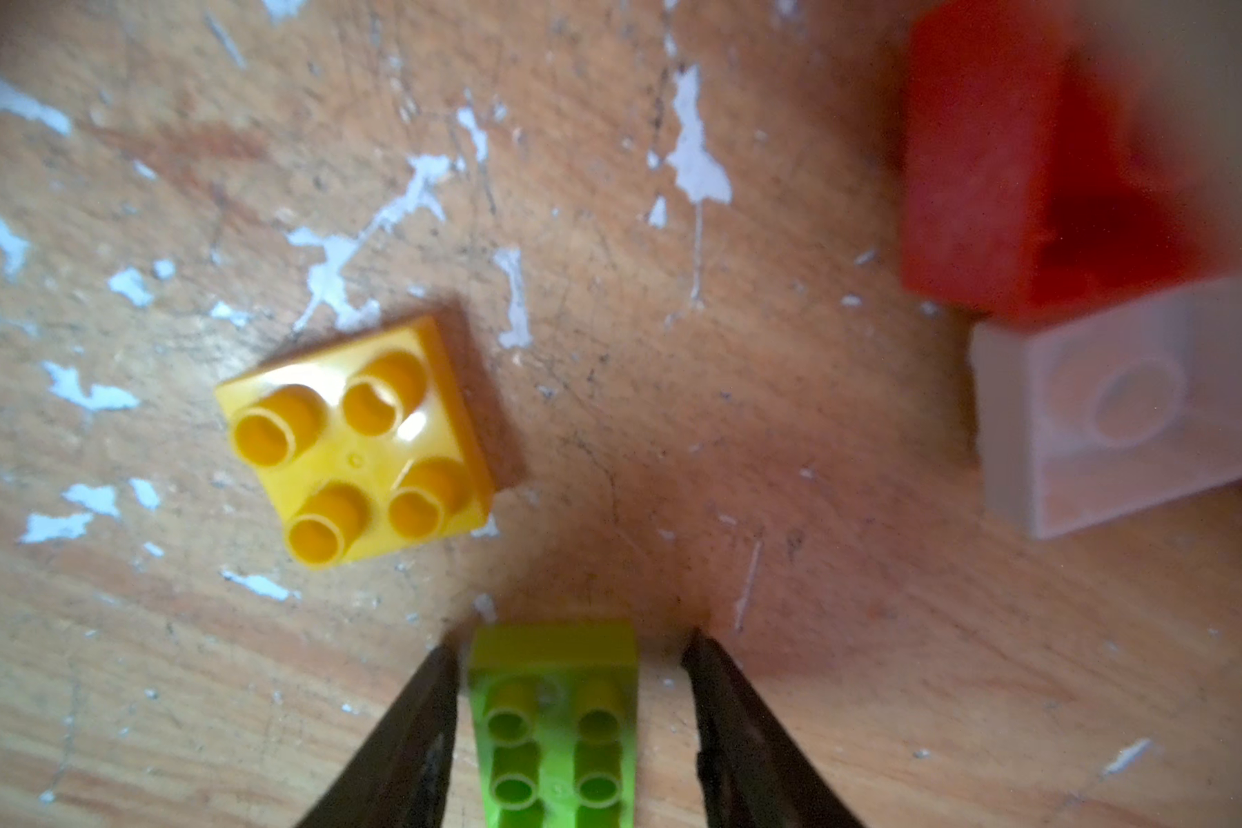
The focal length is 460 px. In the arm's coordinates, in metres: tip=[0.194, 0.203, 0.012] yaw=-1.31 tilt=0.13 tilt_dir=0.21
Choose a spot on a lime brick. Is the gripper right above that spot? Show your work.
Lime brick: at (555, 715)
Where the gripper would land: (577, 667)
Error right in the picture ≈ -0.005 m
Error up in the picture ≈ -0.002 m
Picture right, in the arm's axes = (cos(yaw), sin(yaw)) = (cos(-1.31), sin(-1.31)) = (0.258, -0.966)
Picture up, in the arm's axes = (-sin(yaw), cos(yaw)) = (0.966, 0.258)
Move = error right · picture right + error up · picture up = -0.005 · (0.258, -0.966) + (-0.002) · (0.966, 0.258) = (-0.003, 0.004) m
Target = tip + move = (0.194, 0.203) + (-0.003, 0.004) = (0.191, 0.207) m
Length of the move = √((-0.003)² + 0.004²) = 0.005 m
Lined up (within 0.02 m)? 0.005 < 0.02, so yes
